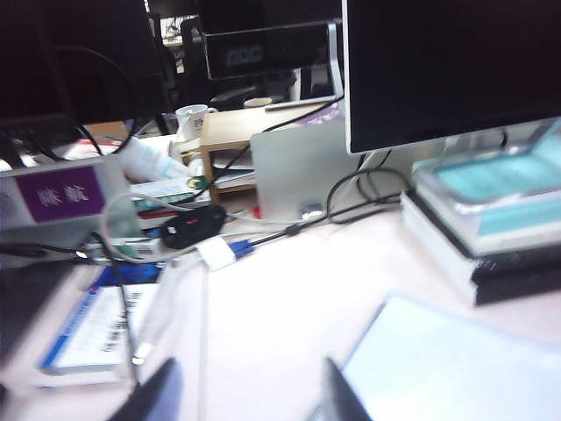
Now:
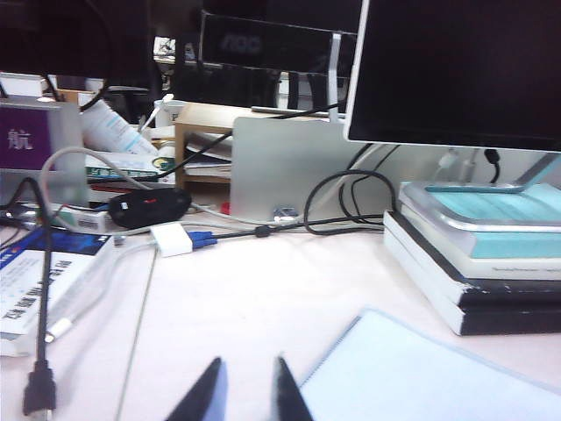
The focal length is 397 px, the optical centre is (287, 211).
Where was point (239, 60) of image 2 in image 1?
[244, 71]
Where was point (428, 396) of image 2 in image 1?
[446, 367]
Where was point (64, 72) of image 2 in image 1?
[96, 121]
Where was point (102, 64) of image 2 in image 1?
[126, 107]
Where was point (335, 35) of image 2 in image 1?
[330, 26]
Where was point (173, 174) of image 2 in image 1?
[207, 192]
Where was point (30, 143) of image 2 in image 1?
[85, 195]
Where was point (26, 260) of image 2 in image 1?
[106, 298]
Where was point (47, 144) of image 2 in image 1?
[99, 193]
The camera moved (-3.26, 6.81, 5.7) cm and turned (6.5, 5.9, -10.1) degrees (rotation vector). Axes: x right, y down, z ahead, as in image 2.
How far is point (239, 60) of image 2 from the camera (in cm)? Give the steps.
Same point in image 1: (244, 71)
Lens distortion: small
With the camera's turn undone = (244, 71) rotated by (-6.5, -5.9, 10.1) degrees = (225, 109)
Disparity in y = 109 - 60 = 49 px
Pixels from centre = 109 - 211 = -102 px
Depth = (focal length · move down - pixels from centre · move ahead) / disparity = (397 · 6.81 - (-102) · 5.7) / 49 = (2703.57 - (-581.4)) / 49 = 3284.97 / 49 = 67.0 cm
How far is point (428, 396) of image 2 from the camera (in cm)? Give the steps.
Same point in image 1: (446, 367)
Lens distortion: small
With the camera's turn undone = (446, 367) rotated by (-6.5, -5.9, 10.1) degrees = (374, 438)
Disparity in x = 374 - 428 = -54 px
Pixels from centre = 374 - 287 = 87 px
Depth = (focal length · move right - pixels from centre · move ahead) / disparity = (397 · (-3.26) - 87 · 5.7) / (-54) = (-1294.22 - 495.9) / (-54) = -1790.12 / (-54) = 33.2 cm
